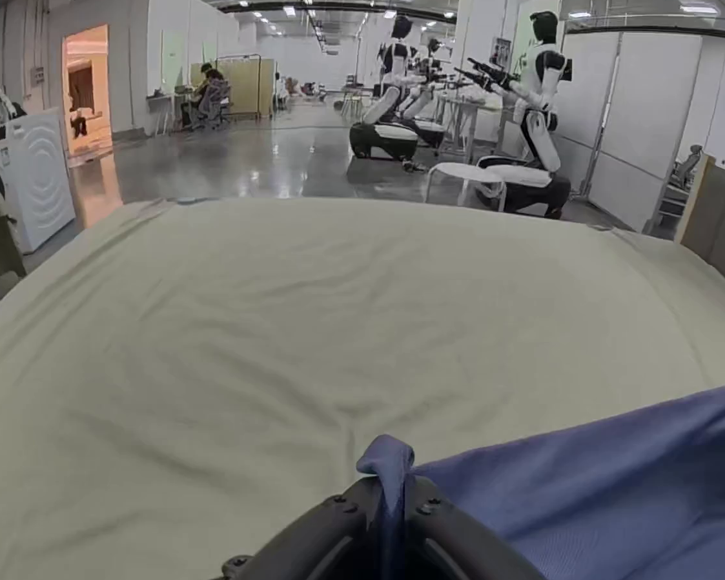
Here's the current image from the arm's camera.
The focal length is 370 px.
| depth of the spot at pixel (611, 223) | 2.73 metres |
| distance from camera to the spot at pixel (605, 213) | 2.90 metres |
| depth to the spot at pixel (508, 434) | 0.35 metres |
